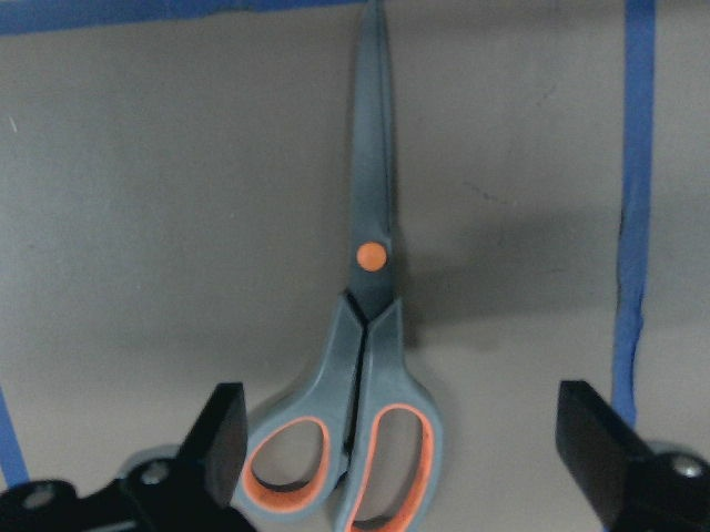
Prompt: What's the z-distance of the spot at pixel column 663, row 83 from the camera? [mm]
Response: 172 millimetres

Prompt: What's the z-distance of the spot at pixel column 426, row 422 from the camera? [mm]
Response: 193 millimetres

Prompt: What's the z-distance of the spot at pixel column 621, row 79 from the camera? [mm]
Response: 171 millimetres

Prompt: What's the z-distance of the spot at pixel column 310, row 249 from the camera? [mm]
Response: 184 millimetres

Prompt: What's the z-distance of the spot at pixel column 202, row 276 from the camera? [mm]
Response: 185 millimetres

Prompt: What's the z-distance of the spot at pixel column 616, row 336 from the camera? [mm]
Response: 194 millimetres

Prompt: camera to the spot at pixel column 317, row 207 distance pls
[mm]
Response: 180 millimetres

